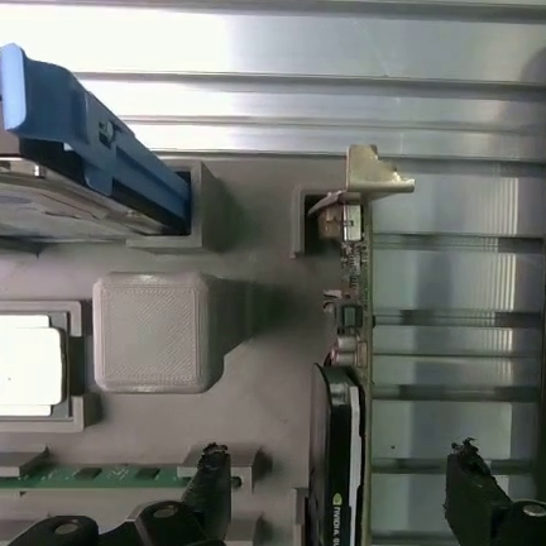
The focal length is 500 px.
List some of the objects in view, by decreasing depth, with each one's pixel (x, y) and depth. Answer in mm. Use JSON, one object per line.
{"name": "gray plastic block", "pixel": [248, 461], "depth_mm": 241}
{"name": "gray plastic block", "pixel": [154, 333], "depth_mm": 115}

